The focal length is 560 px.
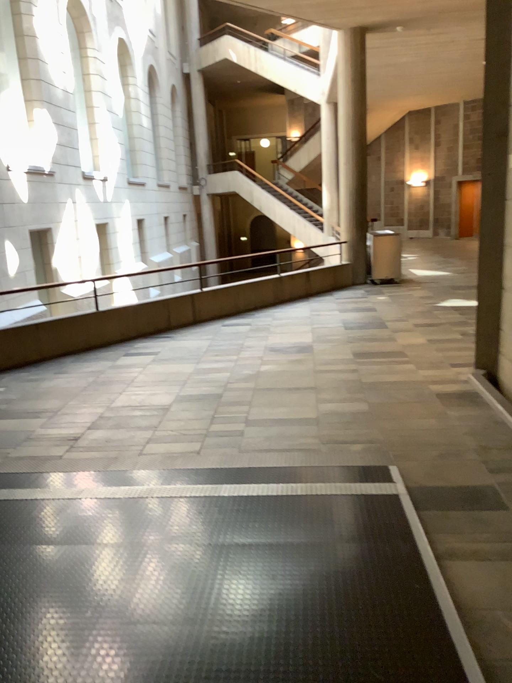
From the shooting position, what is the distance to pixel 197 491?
3.54 meters

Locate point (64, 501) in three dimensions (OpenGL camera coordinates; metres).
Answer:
(-1.19, -1.04, -3.51)

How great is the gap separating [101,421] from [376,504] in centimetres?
263

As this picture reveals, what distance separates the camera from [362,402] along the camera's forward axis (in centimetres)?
492

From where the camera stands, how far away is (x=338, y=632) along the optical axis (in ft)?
7.25

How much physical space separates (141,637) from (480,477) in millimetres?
2320

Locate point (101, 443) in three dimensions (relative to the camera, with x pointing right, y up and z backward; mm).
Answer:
(-1203, -853, -4422)

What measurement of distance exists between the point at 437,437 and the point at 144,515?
219 cm

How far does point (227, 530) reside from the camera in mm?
3035

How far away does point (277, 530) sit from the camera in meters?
3.00

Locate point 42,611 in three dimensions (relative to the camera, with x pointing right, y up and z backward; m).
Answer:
(-0.91, -1.19, -2.42)

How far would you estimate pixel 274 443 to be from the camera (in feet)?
13.9

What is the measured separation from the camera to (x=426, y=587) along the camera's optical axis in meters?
2.46

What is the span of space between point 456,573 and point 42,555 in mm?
2060

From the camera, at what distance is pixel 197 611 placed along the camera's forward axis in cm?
238

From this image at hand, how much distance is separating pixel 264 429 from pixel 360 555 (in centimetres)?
187

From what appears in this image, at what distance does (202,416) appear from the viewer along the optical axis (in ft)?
16.1
